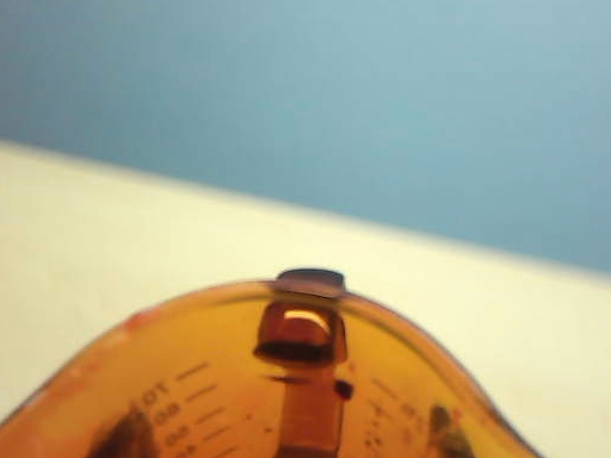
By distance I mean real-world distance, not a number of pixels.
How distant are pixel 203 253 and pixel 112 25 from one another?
0.254 m

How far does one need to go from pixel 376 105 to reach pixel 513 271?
20.9 centimetres

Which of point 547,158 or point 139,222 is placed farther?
point 139,222

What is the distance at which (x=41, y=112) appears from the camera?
0.644 meters

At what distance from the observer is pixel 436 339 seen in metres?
0.426

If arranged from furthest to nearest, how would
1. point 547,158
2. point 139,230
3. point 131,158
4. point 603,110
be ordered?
point 131,158 → point 139,230 → point 547,158 → point 603,110

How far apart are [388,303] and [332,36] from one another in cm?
24.6

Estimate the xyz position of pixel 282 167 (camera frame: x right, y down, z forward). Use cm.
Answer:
(-2.5, -6.6, 58.1)

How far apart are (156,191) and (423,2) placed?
1.111ft

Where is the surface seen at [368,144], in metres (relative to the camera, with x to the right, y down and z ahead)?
(0.062, -0.084, 0.535)

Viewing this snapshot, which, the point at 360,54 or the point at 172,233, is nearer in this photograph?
the point at 360,54

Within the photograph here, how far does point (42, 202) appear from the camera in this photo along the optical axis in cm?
56.3

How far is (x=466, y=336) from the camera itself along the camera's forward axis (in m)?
0.432

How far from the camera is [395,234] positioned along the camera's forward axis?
56.5cm

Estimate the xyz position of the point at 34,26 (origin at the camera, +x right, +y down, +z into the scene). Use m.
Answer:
(-0.285, -0.213, 0.586)

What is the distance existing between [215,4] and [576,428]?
46.1cm

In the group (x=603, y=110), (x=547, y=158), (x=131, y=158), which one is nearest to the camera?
(x=603, y=110)

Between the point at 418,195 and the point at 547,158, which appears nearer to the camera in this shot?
the point at 547,158

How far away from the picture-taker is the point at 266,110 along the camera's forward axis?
55.1 cm

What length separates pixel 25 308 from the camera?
0.425 metres

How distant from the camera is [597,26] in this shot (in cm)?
41.9

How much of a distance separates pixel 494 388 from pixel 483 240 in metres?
0.200

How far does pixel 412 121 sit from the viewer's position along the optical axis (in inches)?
20.00
